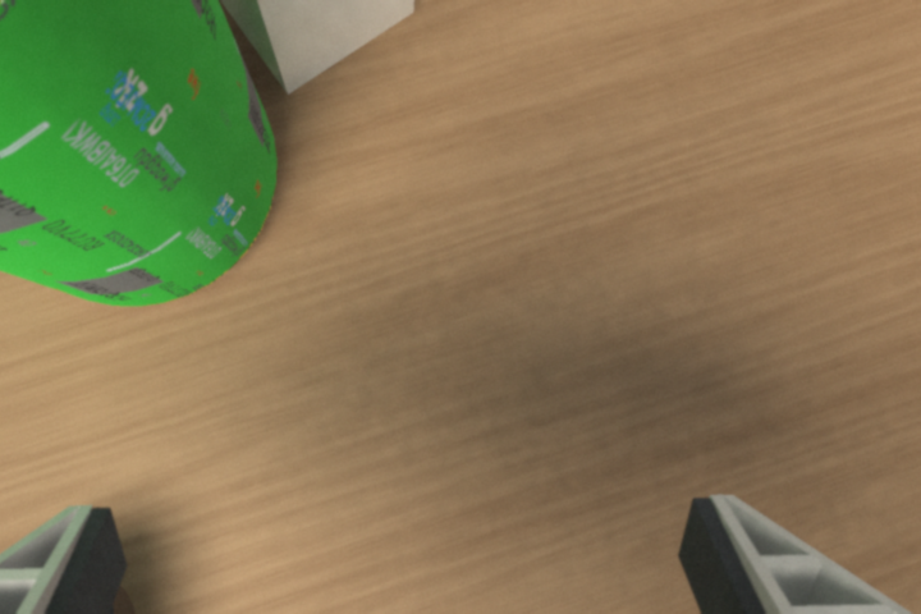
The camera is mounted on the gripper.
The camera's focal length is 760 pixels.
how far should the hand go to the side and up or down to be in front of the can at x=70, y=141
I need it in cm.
Left by 3.9 cm and up by 4.8 cm.
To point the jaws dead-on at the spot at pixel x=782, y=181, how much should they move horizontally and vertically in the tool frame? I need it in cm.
Right by 9.5 cm and up by 0.6 cm.
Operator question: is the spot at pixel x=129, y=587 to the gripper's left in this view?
Yep.
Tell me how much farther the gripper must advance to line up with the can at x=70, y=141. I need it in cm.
1.7 cm.
